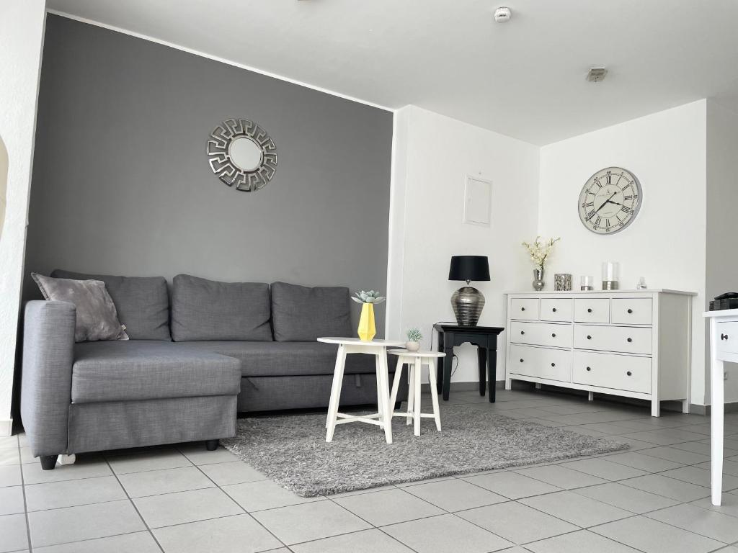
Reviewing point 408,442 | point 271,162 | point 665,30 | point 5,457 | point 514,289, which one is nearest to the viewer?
point 5,457

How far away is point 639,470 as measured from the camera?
2748 millimetres

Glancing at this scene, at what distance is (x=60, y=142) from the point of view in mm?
3666

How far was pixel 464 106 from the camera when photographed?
16.6 ft

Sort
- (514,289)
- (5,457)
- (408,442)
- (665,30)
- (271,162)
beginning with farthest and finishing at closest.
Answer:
(514,289) > (271,162) > (665,30) > (408,442) > (5,457)

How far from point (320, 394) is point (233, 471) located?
1.29m

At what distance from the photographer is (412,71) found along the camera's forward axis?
14.4ft

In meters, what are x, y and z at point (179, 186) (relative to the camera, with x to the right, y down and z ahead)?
(-1.35, -0.64, 4.11)

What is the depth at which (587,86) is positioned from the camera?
452 centimetres

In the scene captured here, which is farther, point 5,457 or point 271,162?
point 271,162

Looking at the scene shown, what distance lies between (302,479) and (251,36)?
3.00 meters

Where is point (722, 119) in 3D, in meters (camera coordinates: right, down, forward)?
(2.95, -1.31, 4.79)

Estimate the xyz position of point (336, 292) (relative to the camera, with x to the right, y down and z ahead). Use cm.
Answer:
(-25, 13, 457)

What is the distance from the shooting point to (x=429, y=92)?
15.6 ft

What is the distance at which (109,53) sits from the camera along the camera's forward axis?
12.7 feet

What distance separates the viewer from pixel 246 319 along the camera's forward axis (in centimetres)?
404

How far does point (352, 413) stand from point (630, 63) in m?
3.15

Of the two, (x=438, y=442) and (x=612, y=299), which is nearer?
(x=438, y=442)

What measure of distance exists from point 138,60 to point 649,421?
4.42 metres

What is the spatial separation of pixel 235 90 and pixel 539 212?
10.9 feet

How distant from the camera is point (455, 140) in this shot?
5375 millimetres

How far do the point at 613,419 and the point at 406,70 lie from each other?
9.82 ft

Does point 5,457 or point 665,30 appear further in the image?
point 665,30
